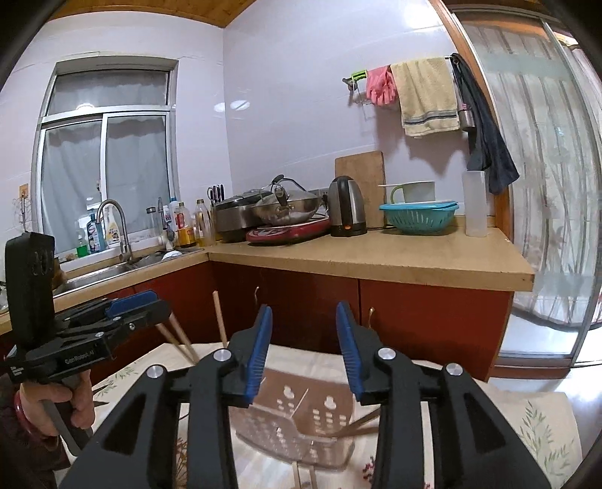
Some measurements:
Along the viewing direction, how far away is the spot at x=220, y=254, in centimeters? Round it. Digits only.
90
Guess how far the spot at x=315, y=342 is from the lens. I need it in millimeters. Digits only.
680
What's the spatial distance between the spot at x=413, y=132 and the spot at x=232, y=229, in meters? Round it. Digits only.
0.93
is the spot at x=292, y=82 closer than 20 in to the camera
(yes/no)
No.
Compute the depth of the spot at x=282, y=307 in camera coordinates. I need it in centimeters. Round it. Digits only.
74
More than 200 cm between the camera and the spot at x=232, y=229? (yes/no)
No.
